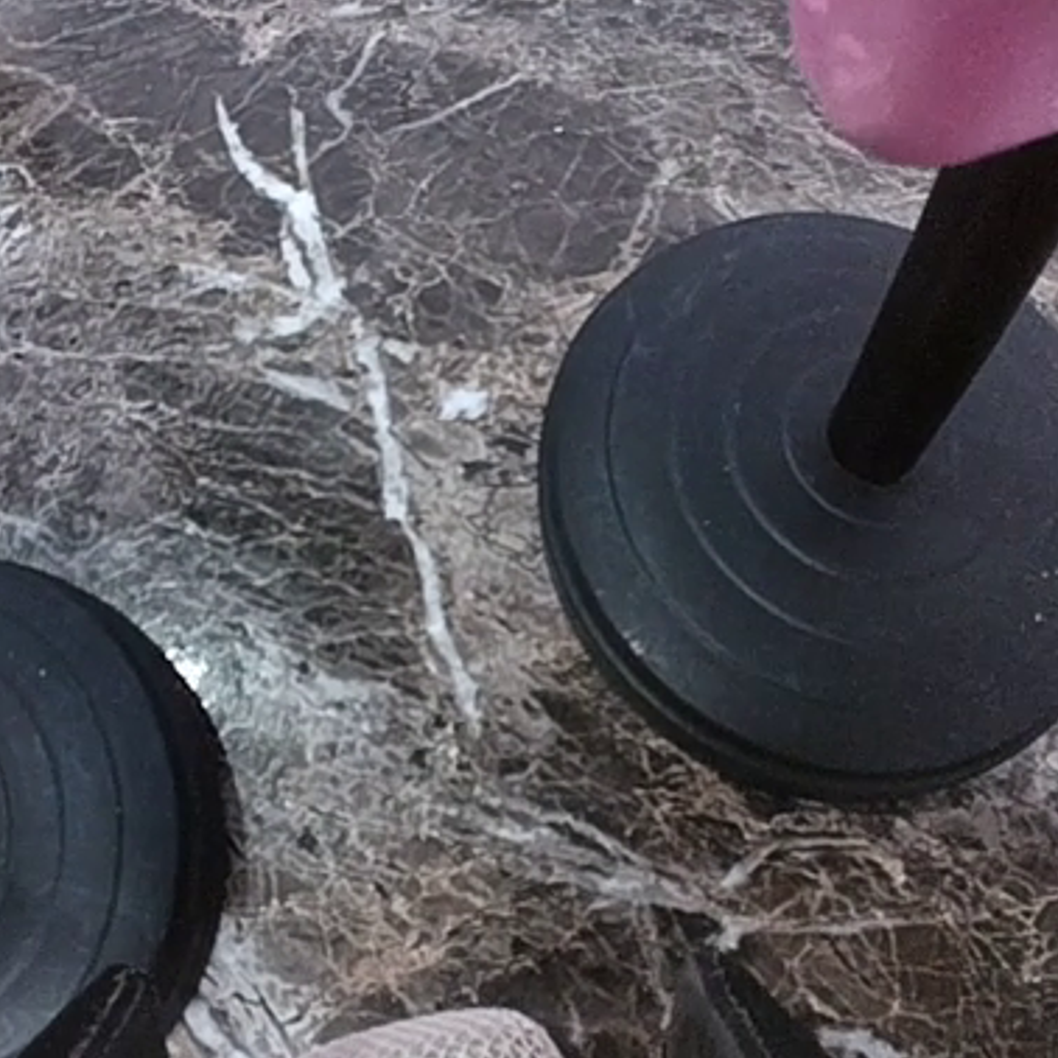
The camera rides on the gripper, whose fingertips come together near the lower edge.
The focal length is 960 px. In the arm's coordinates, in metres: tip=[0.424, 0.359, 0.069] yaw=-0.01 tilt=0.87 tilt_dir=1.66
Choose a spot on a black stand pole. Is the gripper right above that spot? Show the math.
Black stand pole: pixel (849, 583)
Going straight down, the gripper lands at: (461, 986)
Gap right in the picture ≈ 0.064 m
Gap up in the picture ≈ 0.059 m
Picture right, in the arm's axes = (cos(yaw), sin(yaw)) = (cos(-0.01), sin(-0.01)) = (1.000, -0.010)
Picture up, in the arm's axes = (-sin(yaw), cos(yaw)) = (0.010, 1.000)
Move = gap right × picture right + gap up × picture up = 0.064 × (1.000, -0.010) + 0.059 × (0.010, 1.000) = (0.065, 0.058) m
New position = tip + move = (0.424, 0.359) + (0.065, 0.058) = (0.489, 0.417) m
Distance to move = √(0.065² + 0.058²) = 0.087 m
Lined up (within 0.02 m)? 0.087 ≥ 0.02, so no
